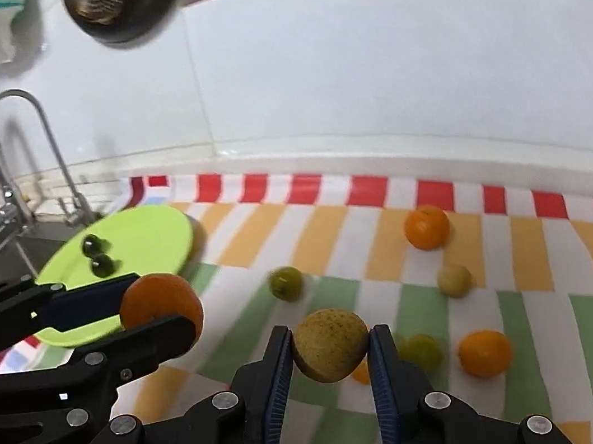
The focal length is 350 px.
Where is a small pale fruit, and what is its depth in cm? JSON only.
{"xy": [454, 278], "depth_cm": 24.8}
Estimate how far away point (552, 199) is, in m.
0.33
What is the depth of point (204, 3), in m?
0.30
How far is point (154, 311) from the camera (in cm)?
14.1
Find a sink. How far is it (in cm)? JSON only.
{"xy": [51, 239], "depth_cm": 46.4}
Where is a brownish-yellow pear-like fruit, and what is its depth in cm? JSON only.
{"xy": [329, 344], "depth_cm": 10.9}
